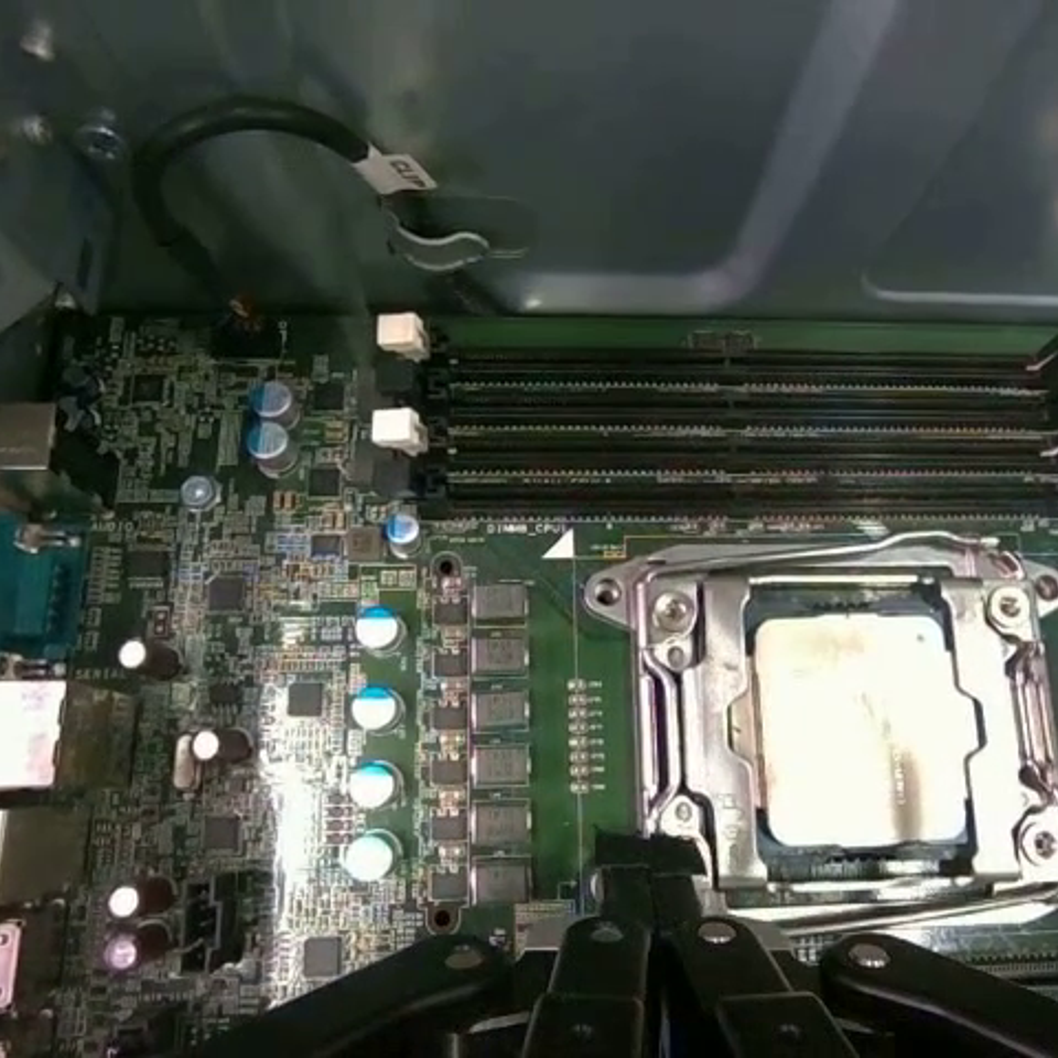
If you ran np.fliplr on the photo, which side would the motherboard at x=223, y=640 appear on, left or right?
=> Right
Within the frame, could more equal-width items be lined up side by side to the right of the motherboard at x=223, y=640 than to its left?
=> Yes
